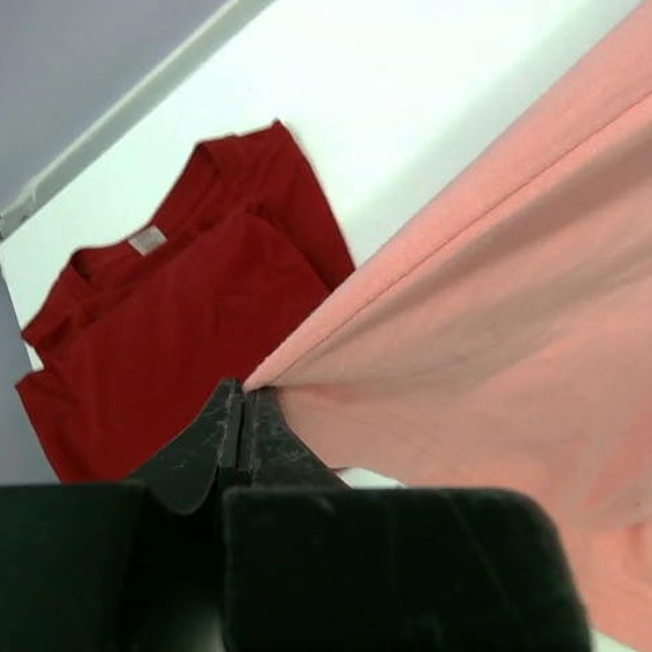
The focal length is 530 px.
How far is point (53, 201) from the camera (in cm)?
49.8
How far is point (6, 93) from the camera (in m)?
0.435
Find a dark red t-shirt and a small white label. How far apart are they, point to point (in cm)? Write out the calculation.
Dark red t-shirt: pixel (166, 311), depth ≈ 39.1 cm
Small white label: pixel (146, 241), depth ≈ 42.1 cm
Offset across the image ≈ 6.1 cm
Depth offset = 42.1 - 39.1 = 3.0 cm
Distance = √(offset across the image² + depth offset²) = √(6.1² + 3.0²) = 6.8 cm
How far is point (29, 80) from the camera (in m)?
0.434
